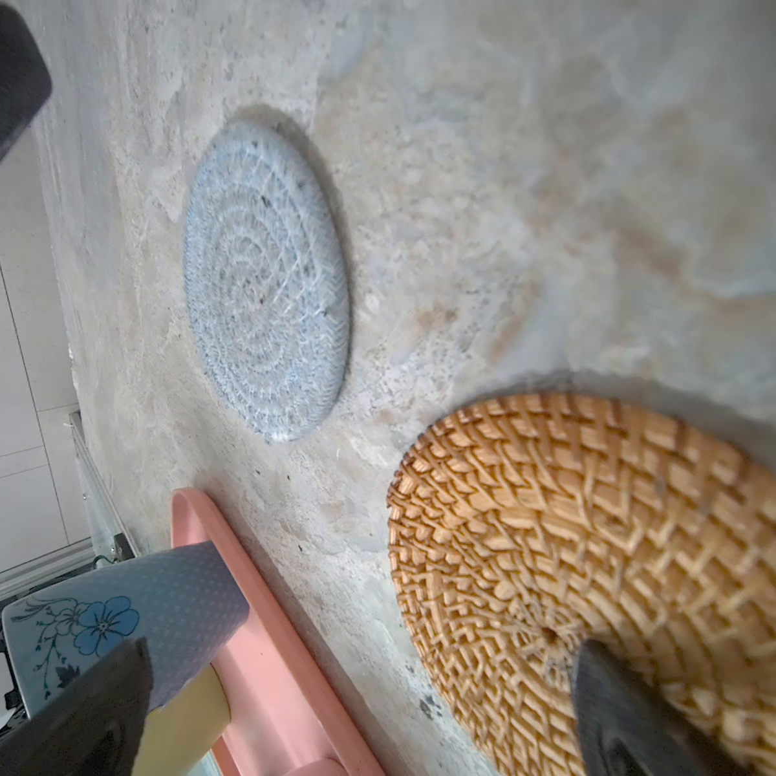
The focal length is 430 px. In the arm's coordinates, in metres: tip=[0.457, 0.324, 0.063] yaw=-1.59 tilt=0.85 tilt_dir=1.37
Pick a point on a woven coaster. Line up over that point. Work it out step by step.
Woven coaster: pixel (262, 251)
Where the gripper would land: (452, 581)
Error right in the picture ≈ -0.082 m
Error up in the picture ≈ 0.080 m
Picture right, in the arm's axes = (cos(yaw), sin(yaw)) = (cos(-1.59), sin(-1.59)) = (-0.019, -1.000)
Picture up, in the arm's axes = (-sin(yaw), cos(yaw)) = (1.000, -0.019)
Move = error right × picture right + error up × picture up = -0.082 × (-0.019, -1.000) + 0.080 × (1.000, -0.019) = (0.082, 0.080) m
New position = tip + move = (0.457, 0.324) + (0.082, 0.080) = (0.539, 0.404) m
Distance to move = √(0.082² + 0.080²) = 0.115 m
Lined up before moving (within 0.02 m)? 0.115 ≥ 0.02, so no
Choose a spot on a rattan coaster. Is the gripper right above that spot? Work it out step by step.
Rattan coaster: pixel (581, 521)
Where the gripper would land: (452, 581)
Error right in the picture ≈ 0.030 m
Error up in the picture ≈ 0.033 m
Picture right, in the arm's axes = (cos(yaw), sin(yaw)) = (cos(-1.59), sin(-1.59)) = (-0.019, -1.000)
Picture up, in the arm's axes = (-sin(yaw), cos(yaw)) = (1.000, -0.019)
Move = error right × picture right + error up × picture up = 0.030 × (-0.019, -1.000) + 0.033 × (1.000, -0.019) = (0.032, -0.031) m
New position = tip + move = (0.457, 0.324) + (0.032, -0.031) = (0.489, 0.293) m
Distance to move = √(0.032² + (-0.031)²) = 0.045 m
Lined up (within 0.02 m)? 0.045 ≥ 0.02, so no
